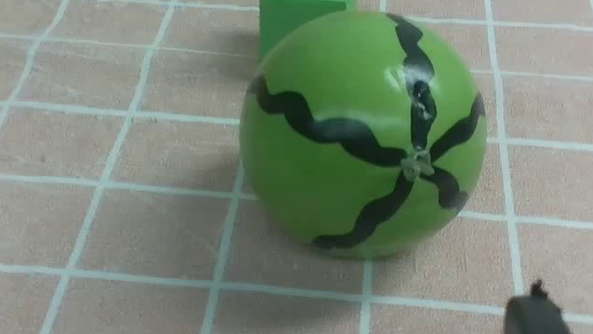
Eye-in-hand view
Which object, the surface at (522, 54) or the surface at (106, 199), has more distance to the camera?
1: the surface at (522, 54) 2: the surface at (106, 199)
1
Looking from the camera, how much further away is the surface at (161, 15) than the surface at (312, 64)?
1: 93mm 2: 59mm 3: 149mm 4: 37mm
3
Is the surface at (411, 326) further away from the camera than the surface at (9, 6)?
1: Yes 2: No
2
